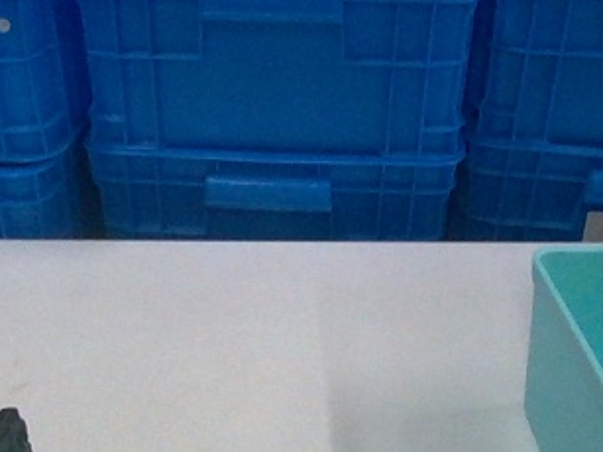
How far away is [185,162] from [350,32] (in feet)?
0.558

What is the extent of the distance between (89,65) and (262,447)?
344mm

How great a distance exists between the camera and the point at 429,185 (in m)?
0.659

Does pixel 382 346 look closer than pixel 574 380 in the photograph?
No

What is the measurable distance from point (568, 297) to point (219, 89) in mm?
319

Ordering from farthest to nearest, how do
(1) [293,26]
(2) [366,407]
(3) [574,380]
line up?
(1) [293,26] → (2) [366,407] → (3) [574,380]

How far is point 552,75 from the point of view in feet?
2.127

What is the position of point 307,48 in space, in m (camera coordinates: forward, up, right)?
(0.603, 0.134, 0.004)

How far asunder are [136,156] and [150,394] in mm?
244

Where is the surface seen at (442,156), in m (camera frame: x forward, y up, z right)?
(0.650, 0.056, 0.114)

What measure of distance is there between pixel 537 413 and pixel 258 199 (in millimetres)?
303

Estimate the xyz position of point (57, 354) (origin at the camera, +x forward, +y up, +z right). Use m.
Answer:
(0.506, -0.082, -0.155)

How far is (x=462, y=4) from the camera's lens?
58.8 cm

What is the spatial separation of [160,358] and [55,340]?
0.239ft

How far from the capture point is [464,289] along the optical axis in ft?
1.884

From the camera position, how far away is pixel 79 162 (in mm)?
671

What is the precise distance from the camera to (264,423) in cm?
45.4

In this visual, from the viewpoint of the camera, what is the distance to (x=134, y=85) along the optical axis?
2.058 feet

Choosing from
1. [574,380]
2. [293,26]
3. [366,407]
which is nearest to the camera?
[574,380]

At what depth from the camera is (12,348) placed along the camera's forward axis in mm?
511

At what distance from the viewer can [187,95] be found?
629 millimetres

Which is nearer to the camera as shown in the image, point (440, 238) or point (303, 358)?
point (303, 358)

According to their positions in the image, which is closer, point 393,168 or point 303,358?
point 303,358
